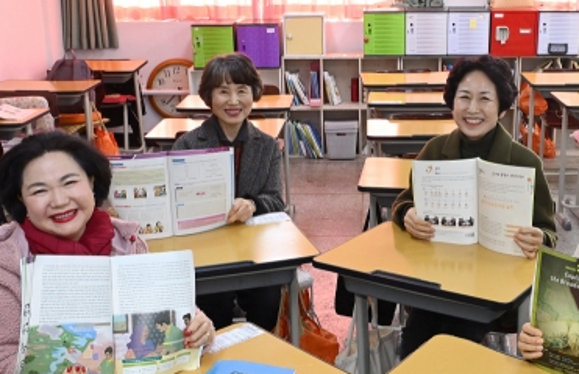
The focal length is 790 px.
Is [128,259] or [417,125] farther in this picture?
[417,125]

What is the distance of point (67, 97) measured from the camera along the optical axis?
6344 mm

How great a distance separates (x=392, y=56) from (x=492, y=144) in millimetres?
4683

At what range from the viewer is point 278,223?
301 cm

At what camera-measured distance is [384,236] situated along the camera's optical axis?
2868mm

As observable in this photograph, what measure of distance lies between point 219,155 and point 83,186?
0.81 meters

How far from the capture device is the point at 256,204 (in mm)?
3279

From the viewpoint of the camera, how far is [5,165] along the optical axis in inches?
79.9

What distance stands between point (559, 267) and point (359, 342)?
1129mm

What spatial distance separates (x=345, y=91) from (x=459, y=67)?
510cm

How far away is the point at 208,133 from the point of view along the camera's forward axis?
3.36 m

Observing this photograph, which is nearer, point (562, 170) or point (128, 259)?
point (128, 259)

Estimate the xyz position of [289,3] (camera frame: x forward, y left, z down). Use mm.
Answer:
(7855, -6, -1798)

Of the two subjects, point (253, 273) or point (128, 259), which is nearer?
point (128, 259)

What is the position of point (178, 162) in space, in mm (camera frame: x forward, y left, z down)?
(2756, 377, -82)

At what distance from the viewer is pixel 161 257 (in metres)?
1.82

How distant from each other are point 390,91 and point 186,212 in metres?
3.50

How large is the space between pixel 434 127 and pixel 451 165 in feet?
7.18

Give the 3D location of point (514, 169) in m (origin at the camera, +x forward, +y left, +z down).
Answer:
(2.45, -0.71, -0.06)

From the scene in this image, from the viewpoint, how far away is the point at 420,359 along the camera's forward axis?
191 cm

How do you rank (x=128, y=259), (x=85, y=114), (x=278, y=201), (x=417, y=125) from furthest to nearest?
(x=85, y=114) → (x=417, y=125) → (x=278, y=201) → (x=128, y=259)

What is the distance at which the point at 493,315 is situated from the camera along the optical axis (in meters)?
2.27

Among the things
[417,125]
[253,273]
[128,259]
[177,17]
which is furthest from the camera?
[177,17]
